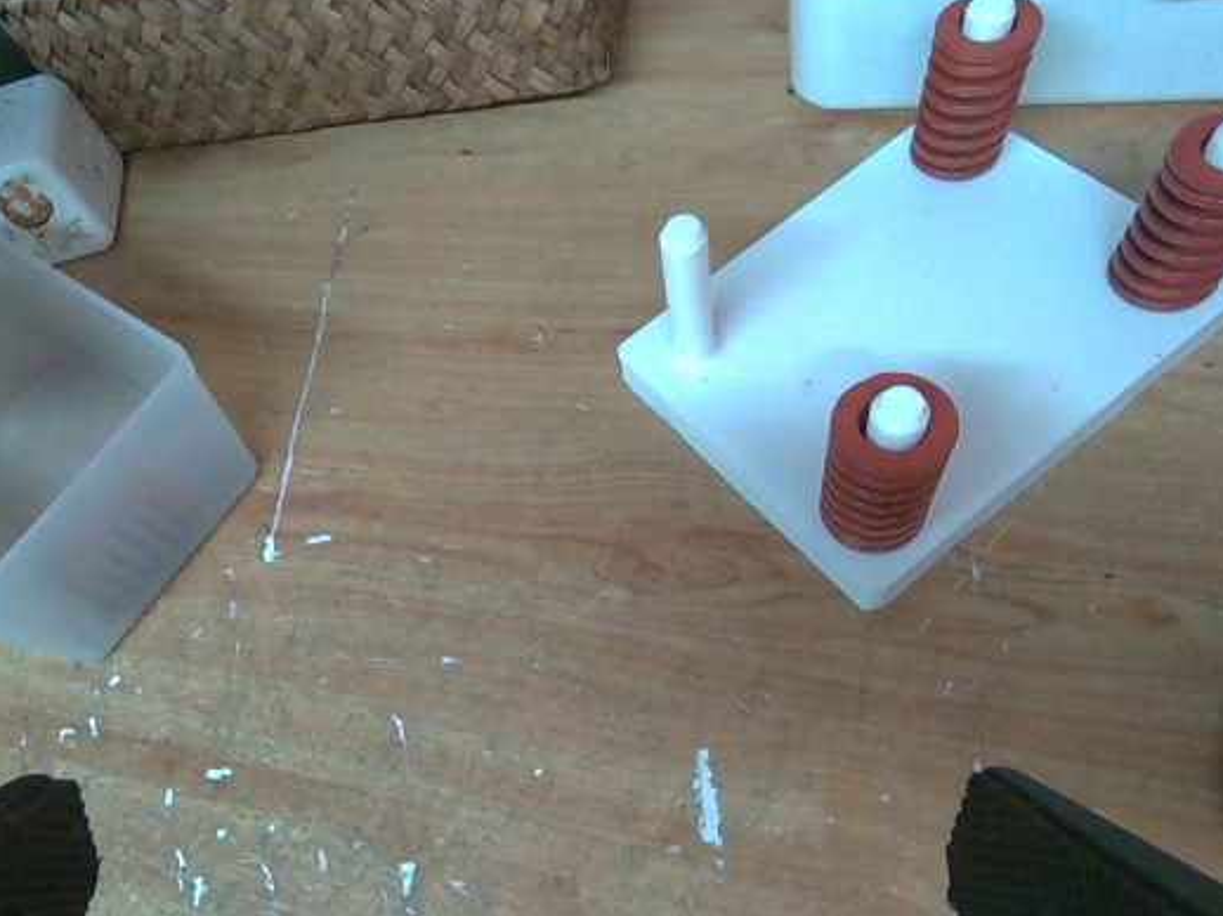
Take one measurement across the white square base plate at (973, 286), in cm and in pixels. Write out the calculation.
Actual span ≈ 16.0 cm
Edge pixels: (735, 489), (1102, 187)
Apparent span = √((1102 − 735)² + (489 − 187)²) = 475 px
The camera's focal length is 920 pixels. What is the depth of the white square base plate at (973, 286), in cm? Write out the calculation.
Depth = focal length × actual span / apparent span = 920 × 16.0 / 475 = 31.0 cm
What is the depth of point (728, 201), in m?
0.35
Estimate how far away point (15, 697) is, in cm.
32.7
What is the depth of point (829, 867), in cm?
24.5
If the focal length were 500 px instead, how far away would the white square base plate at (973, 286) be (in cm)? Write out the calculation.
Depth = focal length × actual span / apparent span = 500 × 16.0 / 475 = 16.8 cm
